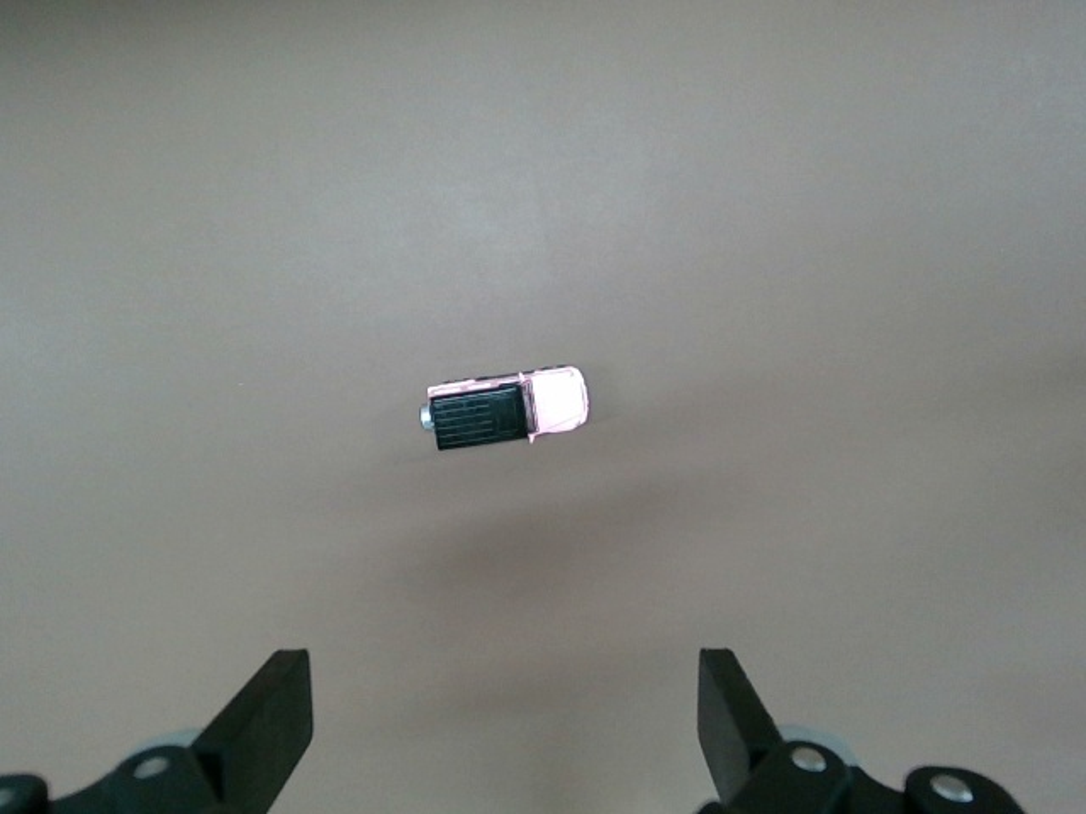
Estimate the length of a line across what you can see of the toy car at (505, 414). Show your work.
Physical size ~ 5.1 cm
Opposite edges: (500, 376), (509, 439)
Size in the image = sqrt((509 - 500)**2 + (439 - 376)**2) = 64 px
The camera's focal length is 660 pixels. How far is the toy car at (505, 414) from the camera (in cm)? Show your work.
Distance from the camera = focal length * physical size / size in the image = 660 * 5.1 / 64 = 52.6 cm
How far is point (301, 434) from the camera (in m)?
0.547
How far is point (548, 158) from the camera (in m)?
0.520
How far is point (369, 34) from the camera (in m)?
0.501
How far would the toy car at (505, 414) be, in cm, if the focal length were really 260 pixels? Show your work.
Distance from the camera = focal length * physical size / size in the image = 260 * 5.1 / 64 = 20.7 cm
